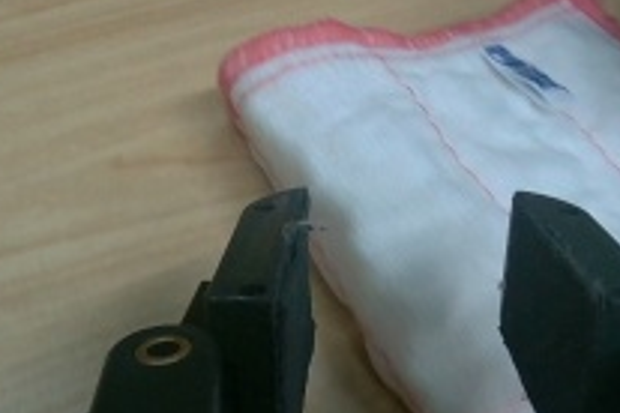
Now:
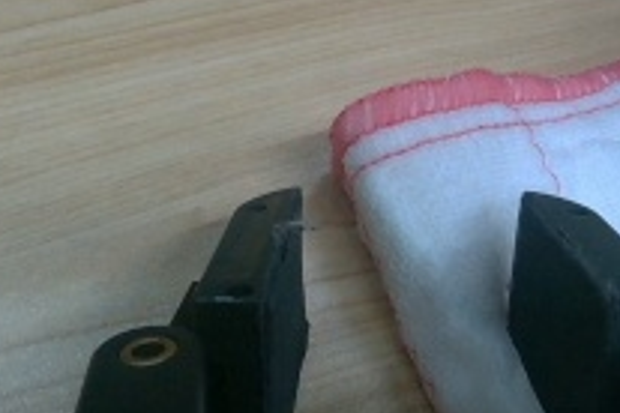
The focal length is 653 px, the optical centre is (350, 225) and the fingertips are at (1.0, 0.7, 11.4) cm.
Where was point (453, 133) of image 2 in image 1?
[312, 60]
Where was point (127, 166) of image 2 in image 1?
[59, 127]
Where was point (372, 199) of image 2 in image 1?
[255, 118]
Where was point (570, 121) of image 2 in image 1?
[421, 59]
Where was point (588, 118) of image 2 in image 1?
[436, 58]
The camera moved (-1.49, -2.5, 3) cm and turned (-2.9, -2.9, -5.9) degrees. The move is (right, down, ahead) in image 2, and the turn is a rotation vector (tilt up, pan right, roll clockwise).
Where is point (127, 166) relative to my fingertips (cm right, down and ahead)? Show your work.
Match in image 1: (59, 127)
Lens distortion: small
Corrected for the turn = (59, 127) rotated by (2.9, 2.9, 5.9) degrees = (108, 68)
Shift in y = 68 − 166 = -98 px
Pixels from centre = 68 − 225 = -157 px
Depth = (focal length × move down − pixels from centre × move ahead) / shift = (653 × (-2.5) − (-157) × 3) / (-98) = (-1632.5 − (-471)) / (-98) = -1161.5 / (-98) = 11.9 cm
Right of the camera = (x − centre x) × depth / focal length = (127 − 350) × 11.9 / 653 = -4.1 cm
Down from the camera = (y − centre y) × depth / focal length = (166 − 225) × 11.9 / 653 = -1.1 cm
Offset = (right, down, depth) − fingertips = (-4.1, -1.1, 11.9) − (1.0, 0.7, 11.4) = (-5.1, -1.8, 0.5) cm
Between the fingers? no
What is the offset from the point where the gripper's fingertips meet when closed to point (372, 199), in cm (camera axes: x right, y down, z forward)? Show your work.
Match in image 1: (255, 118)
Lens distortion: small
Corrected for the turn = (255, 118) rotated by (2.9, 2.9, 5.9) degrees = (301, 77)
Shift in y = 77 − 199 = -122 px
Pixels from centre = 77 − 225 = -148 px
Depth = (focal length × move down − pixels from centre × move ahead) / shift = (653 × (-2.5) − (-148) × 3) / (-122) = (-1632.5 − (-444)) / (-122) = -1188.5 / (-122) = 9.7 cm
Right of the camera = (x − centre x) × depth / focal length = (372 − 350) × 9.7 / 653 = 0.3 cm
Down from the camera = (y − centre y) × depth / focal length = (199 − 225) × 9.7 / 653 = -0.4 cm
Offset = (right, down, depth) − fingertips = (0.3, -0.4, 9.7) − (1.0, 0.7, 11.4) = (-0.7, -1.1, -1.7) cm
Between the fingers? maybe
